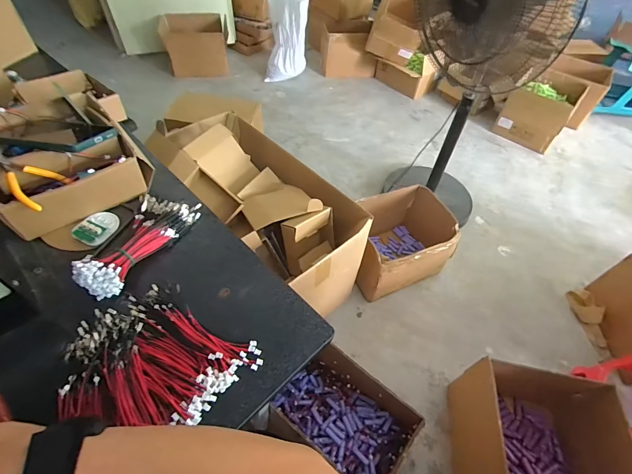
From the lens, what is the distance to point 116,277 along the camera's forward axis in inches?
16.63

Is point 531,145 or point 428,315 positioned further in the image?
point 531,145

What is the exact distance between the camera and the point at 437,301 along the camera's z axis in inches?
54.14

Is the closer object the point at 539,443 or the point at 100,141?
the point at 100,141

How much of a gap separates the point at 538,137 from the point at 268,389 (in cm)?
243.6

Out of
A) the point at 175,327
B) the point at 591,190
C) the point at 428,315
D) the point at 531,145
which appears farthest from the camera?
the point at 531,145

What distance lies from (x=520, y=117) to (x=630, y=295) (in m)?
1.335

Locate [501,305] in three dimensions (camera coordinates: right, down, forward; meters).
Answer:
(0.734, 0.270, 1.350)

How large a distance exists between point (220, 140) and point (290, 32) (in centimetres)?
161.6

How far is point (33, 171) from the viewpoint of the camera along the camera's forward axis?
46.4 centimetres

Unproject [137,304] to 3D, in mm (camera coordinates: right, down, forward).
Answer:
(-232, 87, 442)

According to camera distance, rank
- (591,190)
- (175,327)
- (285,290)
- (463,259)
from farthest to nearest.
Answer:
1. (591,190)
2. (463,259)
3. (285,290)
4. (175,327)

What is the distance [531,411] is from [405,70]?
2236mm

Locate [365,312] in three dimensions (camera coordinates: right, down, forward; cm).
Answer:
(19.4, 29.6, 133.0)

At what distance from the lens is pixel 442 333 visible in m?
1.306

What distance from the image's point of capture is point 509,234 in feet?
5.515

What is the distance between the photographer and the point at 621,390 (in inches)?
48.64

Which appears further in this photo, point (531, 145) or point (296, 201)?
point (531, 145)

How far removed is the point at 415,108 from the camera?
7.793ft

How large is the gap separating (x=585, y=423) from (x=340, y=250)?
0.891m

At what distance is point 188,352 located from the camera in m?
0.401

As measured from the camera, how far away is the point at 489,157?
2.110 meters

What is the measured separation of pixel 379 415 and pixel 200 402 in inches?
28.99
